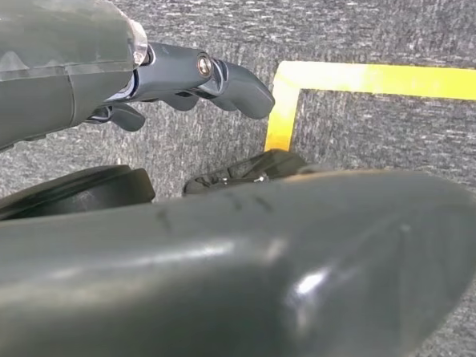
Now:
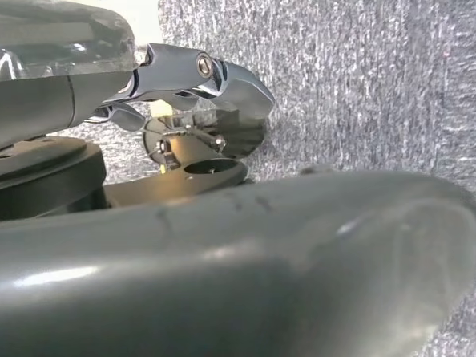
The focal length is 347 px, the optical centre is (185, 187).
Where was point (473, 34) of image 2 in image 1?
out of view
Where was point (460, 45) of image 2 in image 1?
out of view
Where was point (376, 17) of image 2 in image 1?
out of view
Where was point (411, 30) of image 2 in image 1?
out of view
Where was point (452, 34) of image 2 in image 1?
out of view
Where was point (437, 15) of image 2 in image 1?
out of view
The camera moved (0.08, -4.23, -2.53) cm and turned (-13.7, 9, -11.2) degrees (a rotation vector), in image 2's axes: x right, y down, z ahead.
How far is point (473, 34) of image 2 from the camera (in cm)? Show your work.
Match in image 1: out of view, so can't triangulate
Depth ≈ 24.4 cm
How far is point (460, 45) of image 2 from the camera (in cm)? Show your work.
Match in image 1: out of view, so can't triangulate
Depth ≈ 24.8 cm
